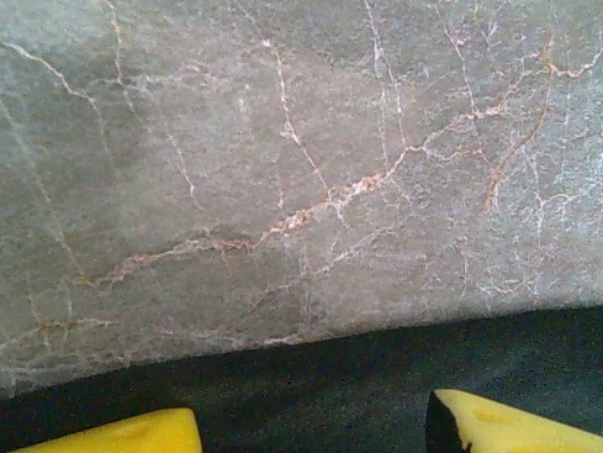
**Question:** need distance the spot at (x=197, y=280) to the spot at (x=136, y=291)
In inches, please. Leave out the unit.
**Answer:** 0.4

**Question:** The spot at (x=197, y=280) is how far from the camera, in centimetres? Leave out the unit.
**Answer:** 8.9

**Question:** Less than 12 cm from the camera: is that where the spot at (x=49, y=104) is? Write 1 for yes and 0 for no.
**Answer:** 1

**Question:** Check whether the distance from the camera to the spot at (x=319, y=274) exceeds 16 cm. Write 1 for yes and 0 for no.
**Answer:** 0

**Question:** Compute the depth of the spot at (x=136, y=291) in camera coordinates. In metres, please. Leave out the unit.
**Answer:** 0.085

